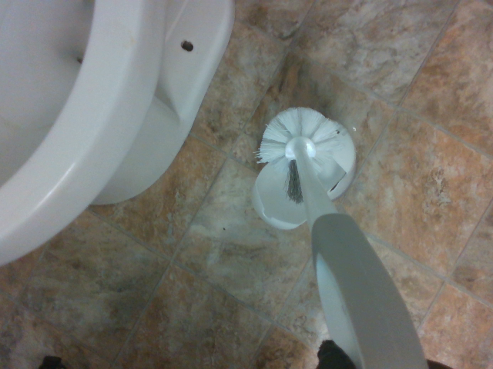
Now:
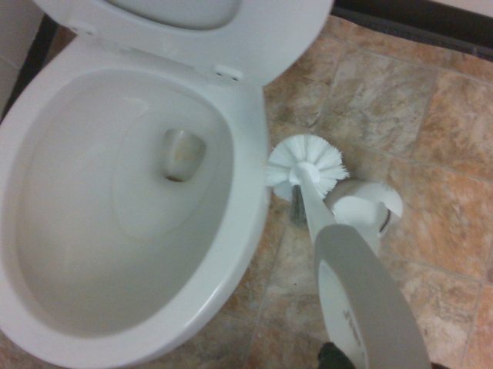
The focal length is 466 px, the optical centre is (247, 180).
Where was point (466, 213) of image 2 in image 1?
[448, 189]
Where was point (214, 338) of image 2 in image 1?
[120, 268]
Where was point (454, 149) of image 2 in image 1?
[455, 104]
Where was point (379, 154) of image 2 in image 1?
[360, 94]
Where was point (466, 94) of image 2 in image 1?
[490, 35]
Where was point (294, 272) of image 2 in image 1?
[225, 214]
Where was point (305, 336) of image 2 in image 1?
[221, 288]
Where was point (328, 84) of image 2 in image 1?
out of view
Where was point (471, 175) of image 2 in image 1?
[469, 141]
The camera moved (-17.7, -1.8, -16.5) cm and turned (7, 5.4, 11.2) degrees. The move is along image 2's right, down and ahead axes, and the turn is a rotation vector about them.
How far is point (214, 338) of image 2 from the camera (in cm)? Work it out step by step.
In image 1: (120, 268)
Lens distortion: small
Without the rotation = (120, 268) rotated by (-7, -5.4, -11.2) degrees = (93, 361)
Disparity in x = 93 - 214 = -121 px
Pixels from centre = 93 - 247 = -154 px
Depth = (focal length * move right - pixels from centre * move ahead) / disparity = (466 * (-17.7) - (-154) * (-16.5)) / (-121) = (-8248.2 - 2541) / (-121) = -10789.2 / (-121) = 89.2 cm
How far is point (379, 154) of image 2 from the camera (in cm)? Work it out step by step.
In image 1: (360, 94)
Lens distortion: small
Without the rotation = (360, 94) rotated by (-7, -5.4, -11.2) degrees = (300, 137)
Disparity in x = 300 - 379 = -79 px
Pixels from centre = 300 - 247 = 53 px
Depth = (focal length * move right - pixels from centre * move ahead) / disparity = (466 * (-17.7) - 53 * (-16.5)) / (-79) = (-8248.2 - (-874.5)) / (-79) = -7373.7 / (-79) = 93.3 cm
